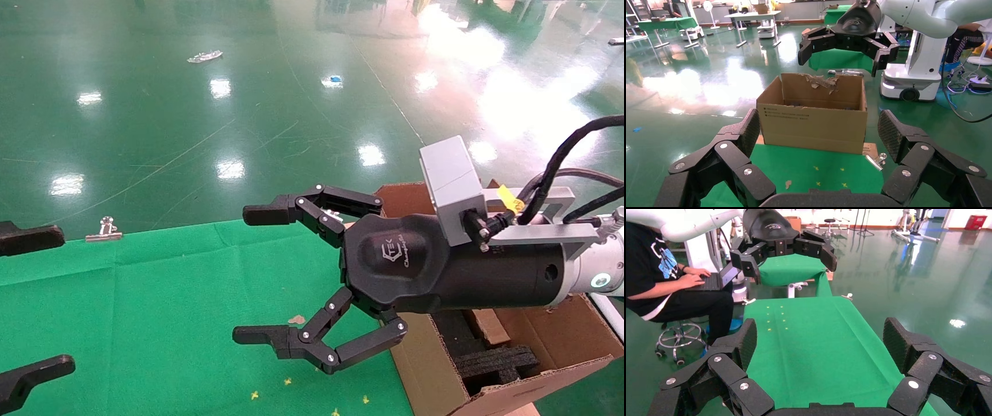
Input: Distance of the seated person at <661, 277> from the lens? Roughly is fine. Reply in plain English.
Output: The seated person at <661, 277> is at a depth of 109cm.
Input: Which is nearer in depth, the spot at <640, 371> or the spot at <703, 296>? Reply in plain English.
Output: In the comparison between the spot at <640, 371> and the spot at <703, 296>, the closer to the camera is the spot at <703, 296>.
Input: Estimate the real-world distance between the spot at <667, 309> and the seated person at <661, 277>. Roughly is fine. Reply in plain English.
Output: The direct distance between the spot at <667, 309> and the seated person at <661, 277> works out to 17cm.
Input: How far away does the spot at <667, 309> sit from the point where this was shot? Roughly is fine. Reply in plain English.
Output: The spot at <667, 309> appears at a camera distance of 110cm.
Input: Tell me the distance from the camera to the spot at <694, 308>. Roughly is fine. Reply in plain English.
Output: Relative to the camera, the spot at <694, 308> sits at a depth of 116cm.
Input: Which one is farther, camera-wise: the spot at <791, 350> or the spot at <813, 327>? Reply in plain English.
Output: Of the spot at <791, 350> and the spot at <813, 327>, the one with the larger depth is the spot at <813, 327>.
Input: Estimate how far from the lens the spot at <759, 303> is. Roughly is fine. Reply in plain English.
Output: The depth of the spot at <759, 303> is 106cm.
